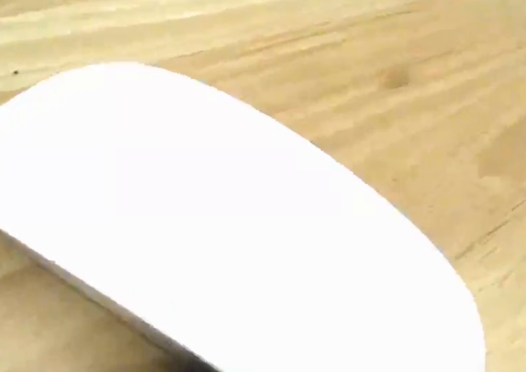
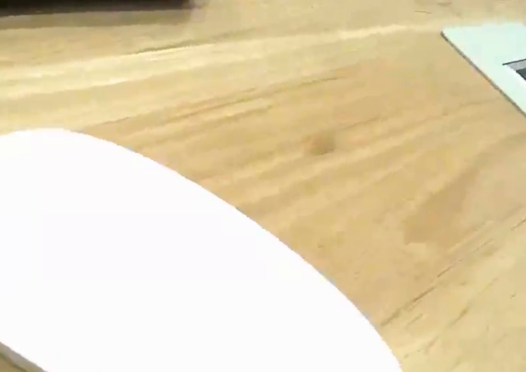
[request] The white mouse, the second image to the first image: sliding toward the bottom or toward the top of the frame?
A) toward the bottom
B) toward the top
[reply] B
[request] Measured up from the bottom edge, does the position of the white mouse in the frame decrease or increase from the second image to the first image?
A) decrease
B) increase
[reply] B
